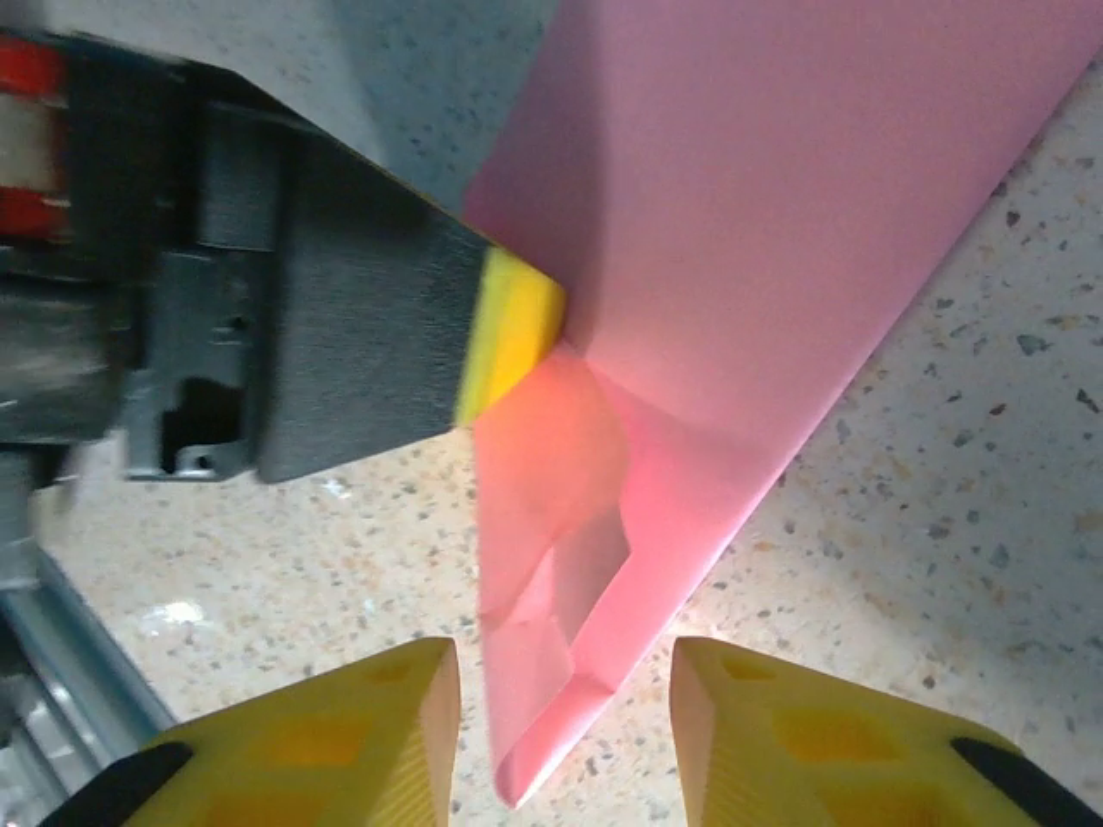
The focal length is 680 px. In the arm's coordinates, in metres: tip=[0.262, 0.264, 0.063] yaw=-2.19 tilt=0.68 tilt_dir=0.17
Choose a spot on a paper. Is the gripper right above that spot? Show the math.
Paper: at (776, 226)
Going straight down, the gripper lands at: (696, 585)
Offset right in the picture ~ 0.018 m
Offset up in the picture ~ 0.072 m
Picture right, in the arm's axes = (cos(yaw), sin(yaw)) = (cos(-2.19), sin(-2.19)) = (-0.580, -0.814)
Picture up, in the arm's axes = (-sin(yaw), cos(yaw)) = (0.814, -0.580)
Move = offset right * picture right + offset up * picture up = 0.018 * (-0.580, -0.814) + 0.072 * (0.814, -0.580) = (0.048, -0.056) m
Goal = tip + move = (0.262, 0.264) + (0.048, -0.056) = (0.310, 0.208) m
Length of the move = sqrt(0.048**2 + (-0.056)**2) = 0.074 m
Lined up (within 0.02 m)? 0.074 >= 0.02, so no
